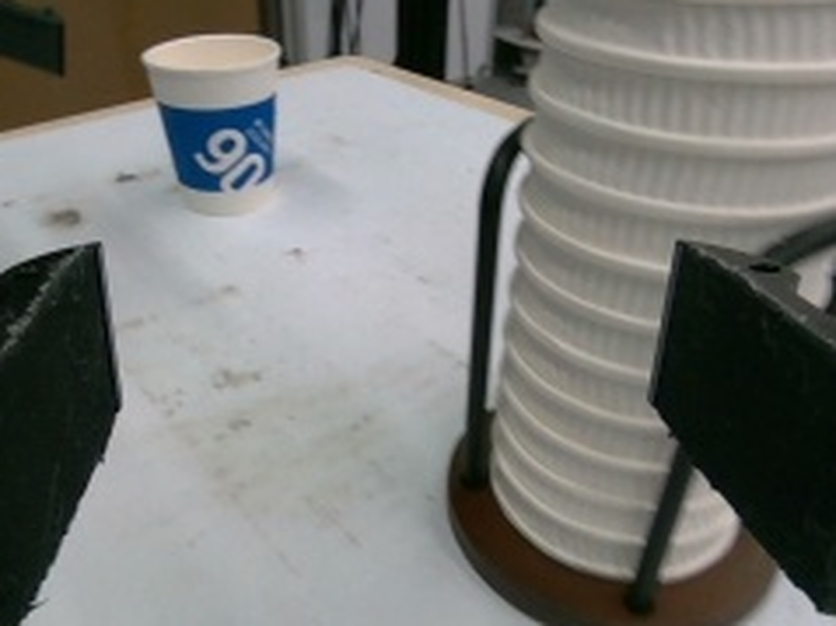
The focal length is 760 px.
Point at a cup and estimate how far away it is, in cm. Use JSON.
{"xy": [229, 148], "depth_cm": 44.2}
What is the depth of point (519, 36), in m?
3.083
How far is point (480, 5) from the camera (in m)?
2.386
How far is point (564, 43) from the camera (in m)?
0.164
